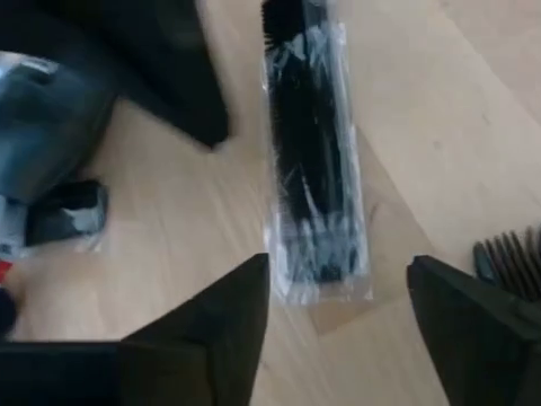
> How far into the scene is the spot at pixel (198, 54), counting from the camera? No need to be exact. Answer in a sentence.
Relative to the camera, the spot at pixel (198, 54) sits at a depth of 112 mm.
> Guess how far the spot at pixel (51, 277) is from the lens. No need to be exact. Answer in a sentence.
The spot at pixel (51, 277) has a depth from the camera of 195 mm.
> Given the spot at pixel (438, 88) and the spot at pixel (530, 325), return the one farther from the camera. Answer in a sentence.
Comparing the spot at pixel (530, 325) and the spot at pixel (438, 88), the more distant object is the spot at pixel (438, 88).
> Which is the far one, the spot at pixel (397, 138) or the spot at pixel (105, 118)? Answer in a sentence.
In this photo, of the spot at pixel (397, 138) and the spot at pixel (105, 118), the more distant one is the spot at pixel (105, 118).
